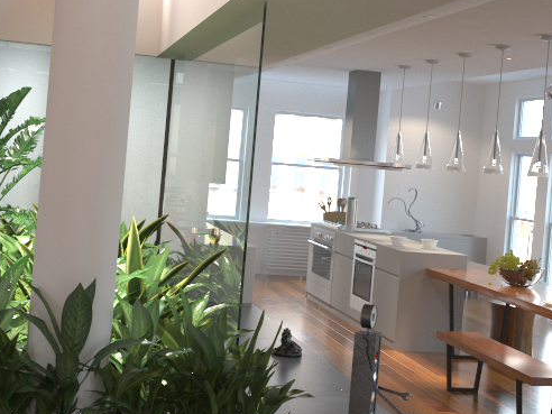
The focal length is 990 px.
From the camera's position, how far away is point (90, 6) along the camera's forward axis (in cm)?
381

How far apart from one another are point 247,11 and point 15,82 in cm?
341

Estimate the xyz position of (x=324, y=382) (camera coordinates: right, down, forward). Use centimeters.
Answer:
(26, 91, 524)

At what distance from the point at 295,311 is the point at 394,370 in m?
2.65

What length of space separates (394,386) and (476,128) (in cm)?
672

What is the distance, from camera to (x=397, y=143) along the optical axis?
9.69 metres

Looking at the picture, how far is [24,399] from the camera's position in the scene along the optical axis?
3.78m

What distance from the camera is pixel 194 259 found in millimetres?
6291

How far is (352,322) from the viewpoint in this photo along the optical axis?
953 centimetres

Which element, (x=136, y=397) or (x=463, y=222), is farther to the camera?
(x=463, y=222)

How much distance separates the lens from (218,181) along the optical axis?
223 inches

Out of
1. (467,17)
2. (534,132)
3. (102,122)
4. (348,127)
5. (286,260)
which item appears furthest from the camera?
(286,260)

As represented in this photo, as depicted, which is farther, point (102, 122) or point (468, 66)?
point (468, 66)

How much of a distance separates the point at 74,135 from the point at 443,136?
9.61 metres

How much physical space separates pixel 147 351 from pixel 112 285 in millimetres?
433

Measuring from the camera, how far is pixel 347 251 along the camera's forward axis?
9.80 metres

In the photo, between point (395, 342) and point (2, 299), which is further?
point (395, 342)

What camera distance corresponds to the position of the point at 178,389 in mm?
3999

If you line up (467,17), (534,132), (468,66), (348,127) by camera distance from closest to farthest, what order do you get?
1. (467,17)
2. (468,66)
3. (348,127)
4. (534,132)

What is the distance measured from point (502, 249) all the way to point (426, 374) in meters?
5.14

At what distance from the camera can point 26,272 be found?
5.84 meters

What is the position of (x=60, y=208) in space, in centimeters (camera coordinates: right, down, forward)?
(-83, 0, 386)

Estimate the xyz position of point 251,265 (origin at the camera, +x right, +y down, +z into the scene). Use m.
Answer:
(-0.19, 0.45, 7.82)
